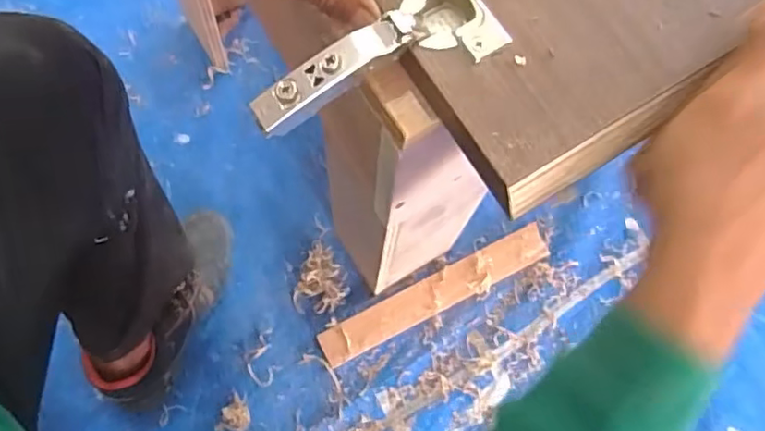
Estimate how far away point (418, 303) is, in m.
0.885
